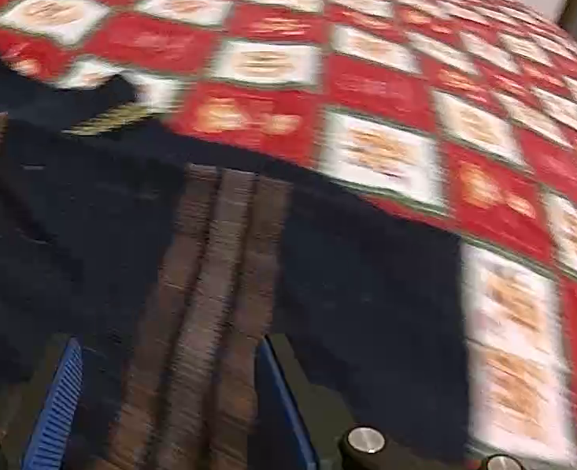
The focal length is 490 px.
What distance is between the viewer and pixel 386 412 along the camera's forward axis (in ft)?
0.561

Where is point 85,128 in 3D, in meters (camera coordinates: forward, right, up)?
(0.249, -0.111, 0.060)

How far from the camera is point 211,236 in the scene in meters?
0.222

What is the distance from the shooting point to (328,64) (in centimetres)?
42.1

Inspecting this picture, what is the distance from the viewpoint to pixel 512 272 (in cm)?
30.3

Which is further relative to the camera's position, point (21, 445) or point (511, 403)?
point (511, 403)

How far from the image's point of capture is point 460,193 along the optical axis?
338 millimetres

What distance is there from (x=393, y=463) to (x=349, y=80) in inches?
14.83

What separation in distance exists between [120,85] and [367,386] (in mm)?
220

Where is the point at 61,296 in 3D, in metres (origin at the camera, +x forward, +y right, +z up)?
(0.182, -0.092, -0.026)

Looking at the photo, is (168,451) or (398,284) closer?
(168,451)

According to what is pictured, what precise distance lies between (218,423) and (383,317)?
8.6 centimetres

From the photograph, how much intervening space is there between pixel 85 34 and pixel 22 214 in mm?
241

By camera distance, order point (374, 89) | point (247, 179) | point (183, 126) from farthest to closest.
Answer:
point (374, 89) > point (183, 126) > point (247, 179)

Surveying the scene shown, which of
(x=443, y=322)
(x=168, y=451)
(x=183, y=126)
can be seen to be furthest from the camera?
(x=183, y=126)

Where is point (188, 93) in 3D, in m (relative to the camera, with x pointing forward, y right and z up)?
(0.343, -0.071, 0.105)

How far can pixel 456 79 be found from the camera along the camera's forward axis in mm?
493

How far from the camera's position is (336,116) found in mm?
359

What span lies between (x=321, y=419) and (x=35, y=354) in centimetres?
13.0

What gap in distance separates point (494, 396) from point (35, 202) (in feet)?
0.826

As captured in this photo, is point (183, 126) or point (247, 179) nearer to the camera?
point (247, 179)

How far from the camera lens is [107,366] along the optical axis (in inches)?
6.76

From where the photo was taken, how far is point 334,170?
313 millimetres
